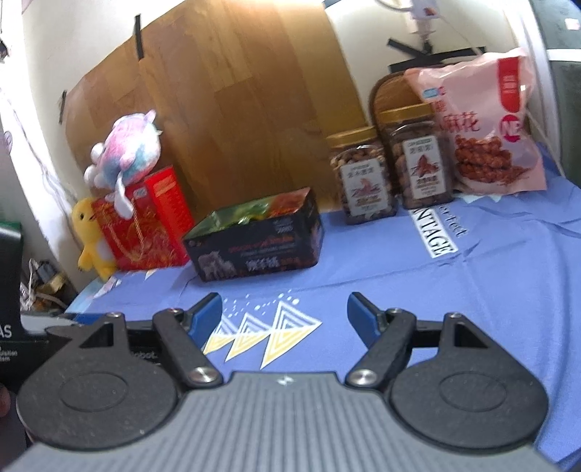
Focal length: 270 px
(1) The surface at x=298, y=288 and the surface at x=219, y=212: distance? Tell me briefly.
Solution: Somewhere around 25.6 centimeters.
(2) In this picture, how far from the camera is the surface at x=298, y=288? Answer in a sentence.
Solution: I'd say 32.9 centimeters.
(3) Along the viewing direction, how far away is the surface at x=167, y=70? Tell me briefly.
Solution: Roughly 45.8 centimeters.
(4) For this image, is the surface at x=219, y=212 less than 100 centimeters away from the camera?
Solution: yes
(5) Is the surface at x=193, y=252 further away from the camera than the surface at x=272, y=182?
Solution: no
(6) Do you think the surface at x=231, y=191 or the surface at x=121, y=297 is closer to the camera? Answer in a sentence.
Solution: The surface at x=121, y=297 is in front.
